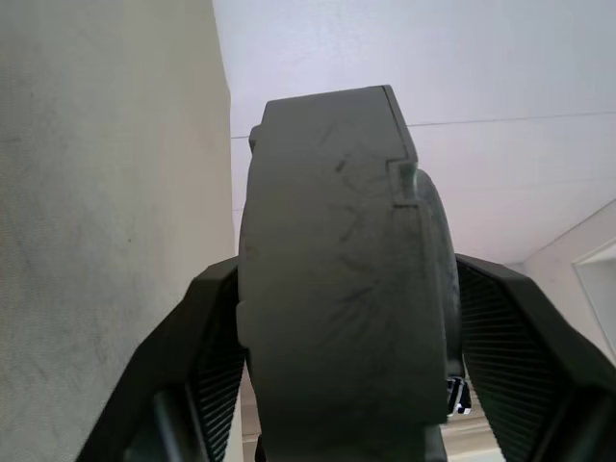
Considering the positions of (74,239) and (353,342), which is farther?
(74,239)

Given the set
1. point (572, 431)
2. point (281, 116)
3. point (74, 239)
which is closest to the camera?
point (572, 431)

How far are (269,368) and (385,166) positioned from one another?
45 millimetres

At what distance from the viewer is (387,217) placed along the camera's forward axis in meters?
0.070

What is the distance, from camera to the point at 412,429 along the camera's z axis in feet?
0.199

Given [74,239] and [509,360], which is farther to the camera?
[74,239]

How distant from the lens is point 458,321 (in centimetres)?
7.5

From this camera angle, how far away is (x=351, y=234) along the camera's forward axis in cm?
6.9

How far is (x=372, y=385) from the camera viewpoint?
6.2 centimetres

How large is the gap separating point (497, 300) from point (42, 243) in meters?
0.145

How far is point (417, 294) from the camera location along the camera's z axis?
2.52 inches

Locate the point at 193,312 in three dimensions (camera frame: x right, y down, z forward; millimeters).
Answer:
(-22, 15, 70)

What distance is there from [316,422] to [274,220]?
37mm

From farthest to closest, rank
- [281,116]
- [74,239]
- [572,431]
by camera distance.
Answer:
[74,239] → [281,116] → [572,431]

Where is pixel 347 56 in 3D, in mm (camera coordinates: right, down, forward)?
(68, -337, 705)

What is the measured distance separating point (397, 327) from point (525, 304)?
2.5 cm

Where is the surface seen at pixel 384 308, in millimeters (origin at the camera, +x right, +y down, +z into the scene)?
(12, 13, 64)

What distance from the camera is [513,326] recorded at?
0.224 ft

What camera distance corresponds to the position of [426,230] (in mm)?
68

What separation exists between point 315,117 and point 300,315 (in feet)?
0.160

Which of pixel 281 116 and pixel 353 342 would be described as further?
pixel 281 116

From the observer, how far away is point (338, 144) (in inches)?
3.25
